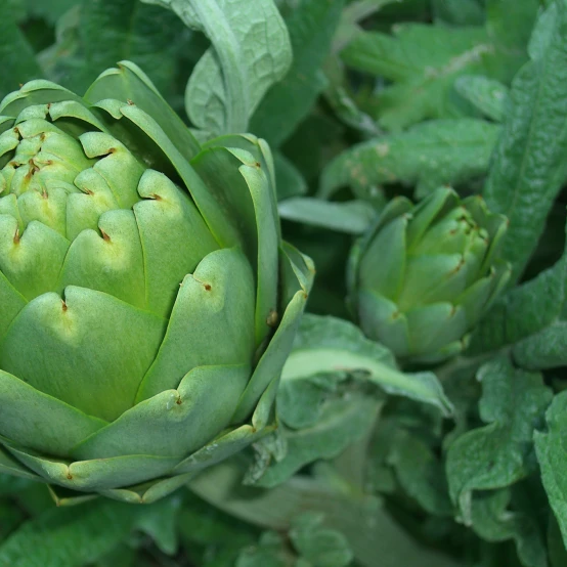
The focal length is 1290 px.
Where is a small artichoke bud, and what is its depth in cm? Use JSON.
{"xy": [427, 274], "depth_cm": 39.0}
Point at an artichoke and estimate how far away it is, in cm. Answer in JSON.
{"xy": [96, 289], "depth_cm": 33.3}
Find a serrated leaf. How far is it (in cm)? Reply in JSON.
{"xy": [415, 158], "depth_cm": 43.6}
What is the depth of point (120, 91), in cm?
36.4
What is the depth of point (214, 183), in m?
0.363
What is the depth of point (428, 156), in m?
0.434
